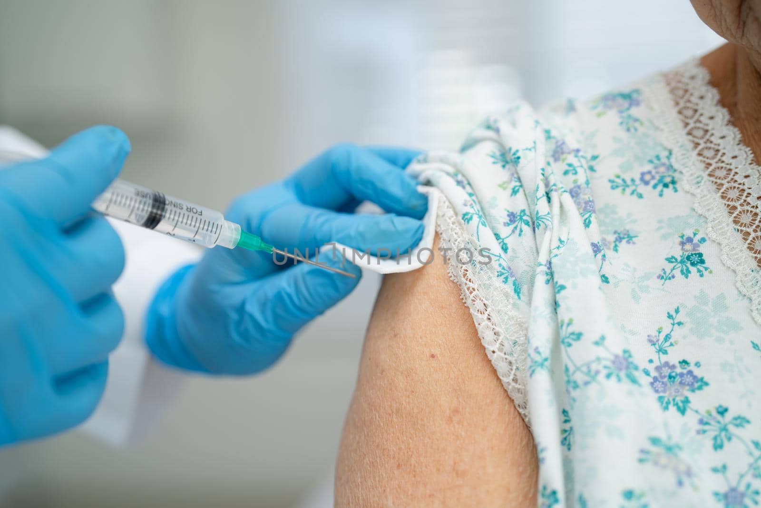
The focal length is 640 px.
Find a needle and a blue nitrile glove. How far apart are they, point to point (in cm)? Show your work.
Needle: at (314, 263), depth ≈ 22.3 cm
Blue nitrile glove: at (290, 295), depth ≈ 24.2 cm
Difference across the image ≈ 1.7 cm
Depth difference = 24.2 - 22.3 = 1.9 cm
Total distance = √(difference across the image² + depth difference²) = √(1.7² + 1.9²) = 2.5 cm
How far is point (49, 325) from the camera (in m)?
0.190
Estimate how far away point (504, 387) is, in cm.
18.4
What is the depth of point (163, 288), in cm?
31.5
